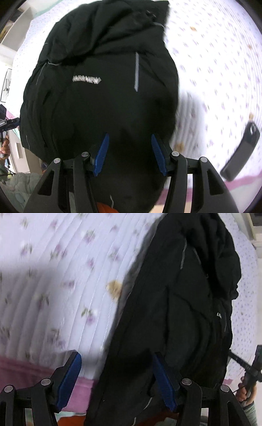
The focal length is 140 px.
sensor-to-bed at (36, 254) distance (inches) ... 3.7
the point at (31, 257) z distance from camera (inches) ... 3.6
3D dist the point at (95, 213) to the bed at (36, 254) (inches) ... 3.5
depth to the point at (16, 235) (inches) ... 3.0
direct distance the point at (16, 235)–the point at (25, 252) (inches) ... 0.9
real distance the point at (47, 319) to the point at (233, 304) (inches) ... 31.8
more remote of the point at (25, 252) and the point at (95, 213) ... point at (95, 213)
the point at (71, 229) observed depth (inches) ... 4.4
